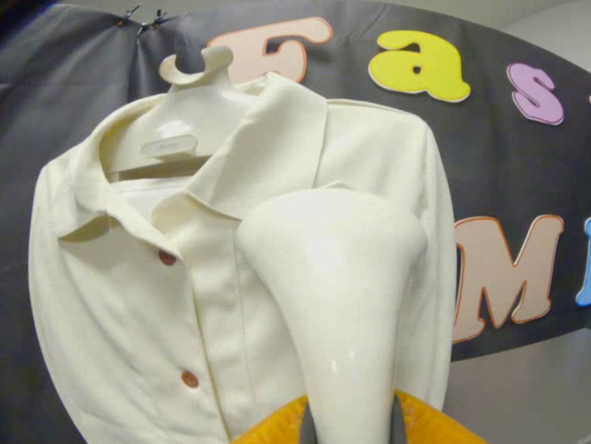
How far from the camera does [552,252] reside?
1.720ft

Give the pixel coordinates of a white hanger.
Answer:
(181, 125)

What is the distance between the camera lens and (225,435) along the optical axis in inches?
6.09

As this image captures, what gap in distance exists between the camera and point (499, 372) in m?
0.35

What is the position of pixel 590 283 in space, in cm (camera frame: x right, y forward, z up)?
(81.1, 51.6, -15.4)

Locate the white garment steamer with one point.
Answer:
(337, 294)

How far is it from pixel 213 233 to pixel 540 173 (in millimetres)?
719

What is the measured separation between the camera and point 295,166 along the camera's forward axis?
0.20 m

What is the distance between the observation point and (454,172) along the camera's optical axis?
0.54 meters

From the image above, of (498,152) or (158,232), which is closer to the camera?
(158,232)

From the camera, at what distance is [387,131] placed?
0.21 meters

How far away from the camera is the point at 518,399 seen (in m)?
0.27

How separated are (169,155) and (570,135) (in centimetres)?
89.8

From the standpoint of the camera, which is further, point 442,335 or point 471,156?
point 471,156

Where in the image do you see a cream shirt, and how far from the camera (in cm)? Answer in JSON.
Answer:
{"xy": [149, 294], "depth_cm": 18.4}

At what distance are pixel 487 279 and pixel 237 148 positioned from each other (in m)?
0.59

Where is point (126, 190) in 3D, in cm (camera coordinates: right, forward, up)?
(-13.4, 21.0, 3.4)

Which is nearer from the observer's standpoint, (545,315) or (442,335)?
(442,335)

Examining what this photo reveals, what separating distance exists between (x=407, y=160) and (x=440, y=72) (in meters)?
0.53

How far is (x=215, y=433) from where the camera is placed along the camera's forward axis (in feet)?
0.52
